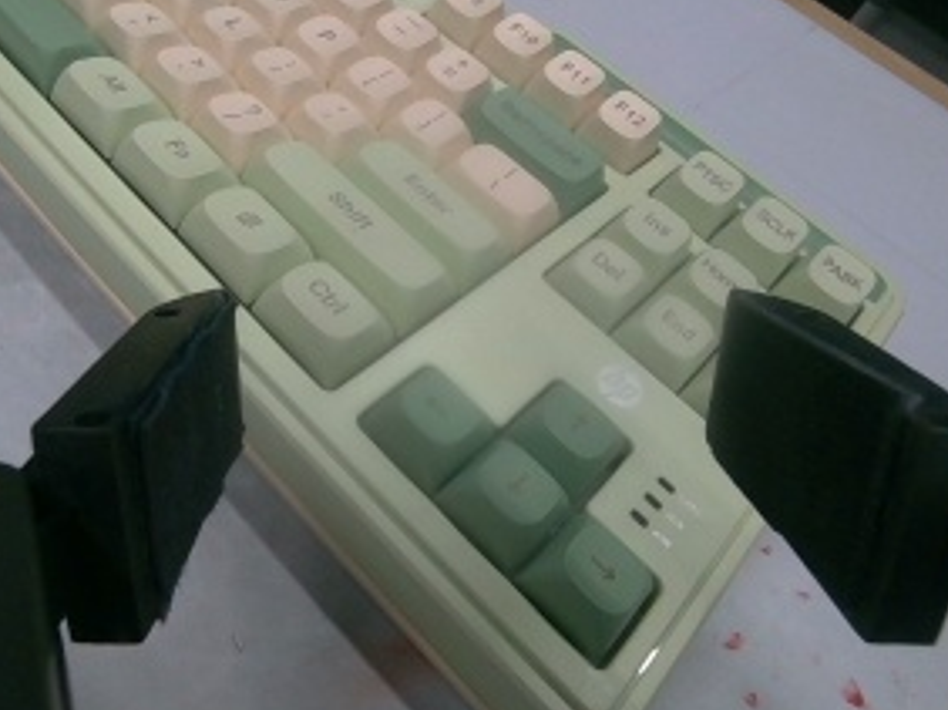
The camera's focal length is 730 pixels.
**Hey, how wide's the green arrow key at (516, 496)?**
Maybe 1.8 centimeters.

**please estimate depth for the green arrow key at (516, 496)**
That's 12.3 centimeters.

